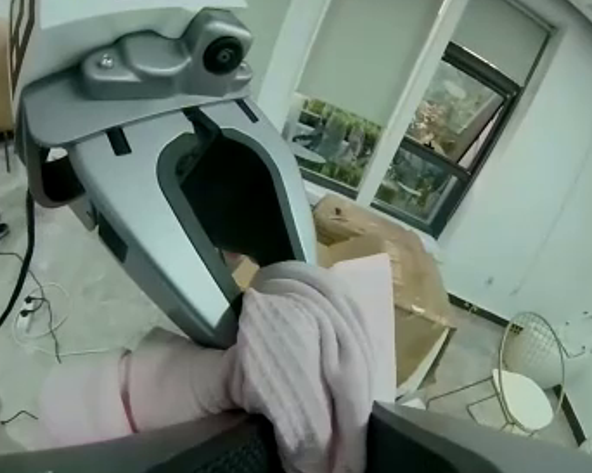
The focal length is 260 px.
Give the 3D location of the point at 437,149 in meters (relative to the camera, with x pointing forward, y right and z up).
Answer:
(2.059, 1.205, 0.789)

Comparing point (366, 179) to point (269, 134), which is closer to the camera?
point (269, 134)

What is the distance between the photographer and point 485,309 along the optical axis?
216.9cm

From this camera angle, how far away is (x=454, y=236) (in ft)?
6.680

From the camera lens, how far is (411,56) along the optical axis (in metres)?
1.683

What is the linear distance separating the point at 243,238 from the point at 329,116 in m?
2.302

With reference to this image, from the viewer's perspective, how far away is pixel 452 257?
2.110 meters

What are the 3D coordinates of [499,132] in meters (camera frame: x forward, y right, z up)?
(1.704, 1.599, 0.899)

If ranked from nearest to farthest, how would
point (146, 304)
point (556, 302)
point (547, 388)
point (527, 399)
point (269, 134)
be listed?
point (269, 134) < point (527, 399) < point (146, 304) < point (547, 388) < point (556, 302)

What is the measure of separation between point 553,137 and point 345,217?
5.967 feet

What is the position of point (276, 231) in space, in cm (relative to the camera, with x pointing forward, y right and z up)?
(14.5, -1.1, 0.3)

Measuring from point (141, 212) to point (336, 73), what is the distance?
2.209 meters

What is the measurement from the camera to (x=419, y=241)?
4.897 feet

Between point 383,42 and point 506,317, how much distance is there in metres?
2.799

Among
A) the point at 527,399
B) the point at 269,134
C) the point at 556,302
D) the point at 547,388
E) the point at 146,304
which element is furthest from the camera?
the point at 556,302

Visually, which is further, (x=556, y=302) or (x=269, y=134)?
(x=556, y=302)

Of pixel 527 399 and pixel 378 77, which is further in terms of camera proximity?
pixel 378 77

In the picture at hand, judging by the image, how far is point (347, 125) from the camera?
2.181 m

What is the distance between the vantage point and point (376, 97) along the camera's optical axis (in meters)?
1.892

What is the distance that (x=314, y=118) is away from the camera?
2.232 m

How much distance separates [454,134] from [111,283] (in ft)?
8.826

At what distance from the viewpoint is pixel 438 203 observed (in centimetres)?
227.8

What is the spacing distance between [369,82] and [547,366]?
2680 millimetres
